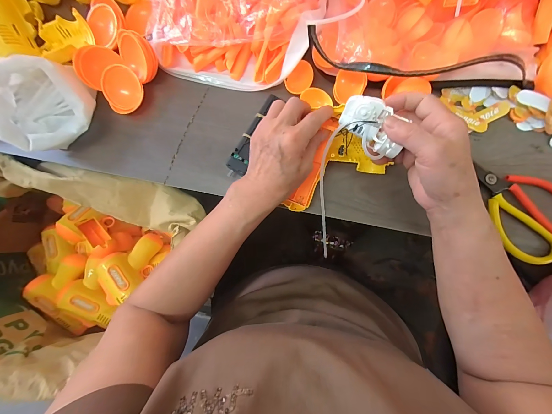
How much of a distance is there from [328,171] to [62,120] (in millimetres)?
364

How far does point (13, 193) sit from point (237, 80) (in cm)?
48.8

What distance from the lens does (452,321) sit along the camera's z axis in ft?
0.84

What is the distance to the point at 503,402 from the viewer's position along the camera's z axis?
0.690 ft

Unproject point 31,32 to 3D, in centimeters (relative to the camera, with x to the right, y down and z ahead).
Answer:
(-34.5, -24.6, 33.7)

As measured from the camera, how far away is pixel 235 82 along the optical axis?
330 mm

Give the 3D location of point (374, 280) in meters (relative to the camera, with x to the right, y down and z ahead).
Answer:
(0.168, 0.125, 0.408)

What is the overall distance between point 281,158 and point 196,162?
148 millimetres

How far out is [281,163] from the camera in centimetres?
24.0

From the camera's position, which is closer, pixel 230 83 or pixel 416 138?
pixel 416 138

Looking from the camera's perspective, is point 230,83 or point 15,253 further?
point 15,253

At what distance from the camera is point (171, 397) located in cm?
17.3

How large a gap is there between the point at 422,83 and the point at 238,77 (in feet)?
0.76

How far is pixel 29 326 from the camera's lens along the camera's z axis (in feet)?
1.40

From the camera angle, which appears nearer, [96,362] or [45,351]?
[96,362]

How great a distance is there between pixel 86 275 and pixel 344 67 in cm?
58.0

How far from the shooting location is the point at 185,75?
33.3cm

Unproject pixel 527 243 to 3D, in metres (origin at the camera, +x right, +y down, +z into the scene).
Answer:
(0.287, 0.042, 0.273)

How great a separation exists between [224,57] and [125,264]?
398 millimetres

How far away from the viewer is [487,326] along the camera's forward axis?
225 millimetres

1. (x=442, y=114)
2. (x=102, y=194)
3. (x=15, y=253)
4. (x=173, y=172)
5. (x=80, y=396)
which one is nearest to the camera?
(x=80, y=396)

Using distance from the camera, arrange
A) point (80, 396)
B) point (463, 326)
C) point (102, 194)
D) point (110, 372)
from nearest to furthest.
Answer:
1. point (80, 396)
2. point (110, 372)
3. point (463, 326)
4. point (102, 194)

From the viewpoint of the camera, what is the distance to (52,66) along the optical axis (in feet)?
0.97
